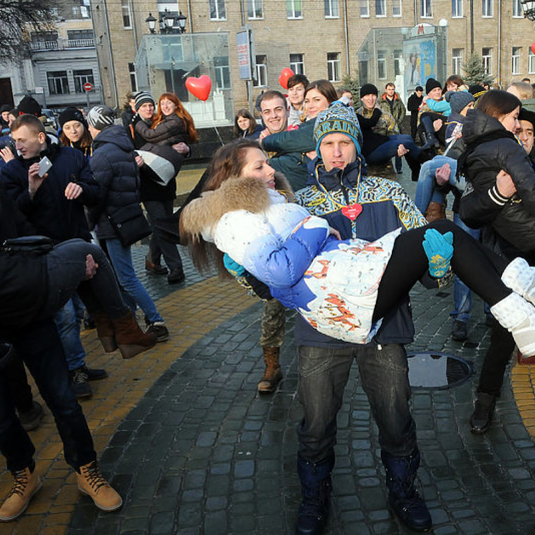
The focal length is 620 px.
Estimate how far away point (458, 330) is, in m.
5.445
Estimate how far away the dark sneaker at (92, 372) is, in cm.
514.8
